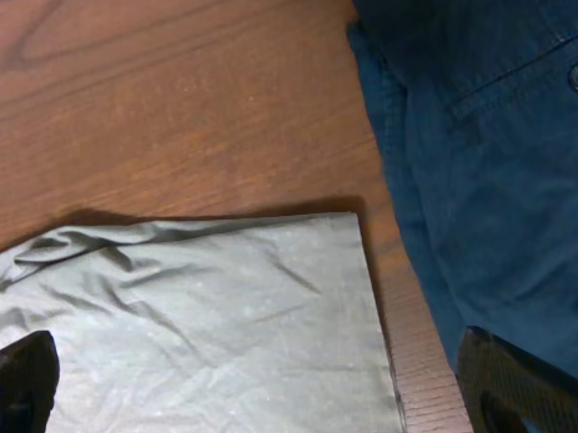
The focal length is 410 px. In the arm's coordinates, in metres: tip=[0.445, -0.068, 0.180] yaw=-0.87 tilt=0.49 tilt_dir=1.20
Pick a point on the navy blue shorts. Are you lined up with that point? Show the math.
Navy blue shorts: pixel (508, 76)
Going straight down, the gripper lands at: (323, 266)
Error right in the image: about 0.107 m
Error up in the image: about 0.115 m
Image right, in the arm's axes = (cos(yaw), sin(yaw)) = (cos(-0.87), sin(-0.87)) = (0.645, -0.764)
Image up, in the arm's axes = (-sin(yaw), cos(yaw)) = (0.764, 0.645)
Move = error right * image right + error up * image up = 0.107 * (0.645, -0.764) + 0.115 * (0.764, 0.645) = (0.157, -0.008) m
New position = tip + move = (0.445, -0.068) + (0.157, -0.008) = (0.602, -0.076) m
Distance to move = sqrt(0.157^2 + (-0.008)^2) = 0.157 m
Lined up (within 0.02 m)? 0.157 >= 0.02, so no
